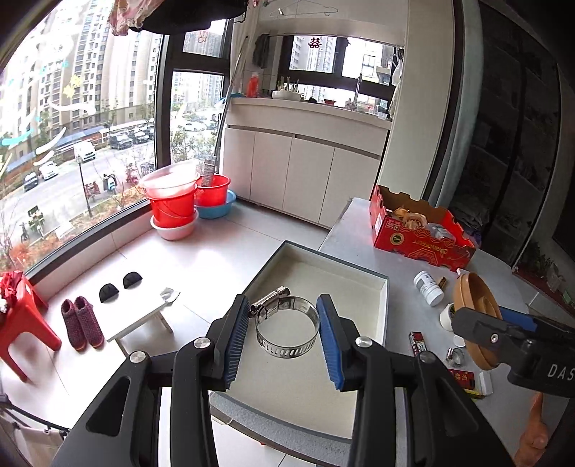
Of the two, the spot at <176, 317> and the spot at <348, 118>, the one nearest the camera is the spot at <176, 317>.
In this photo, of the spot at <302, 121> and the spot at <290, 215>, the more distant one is the spot at <290, 215>.
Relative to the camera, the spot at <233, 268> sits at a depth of 1162 mm.
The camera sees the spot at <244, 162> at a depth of 1552 mm.
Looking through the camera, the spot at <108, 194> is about 1036 mm away.
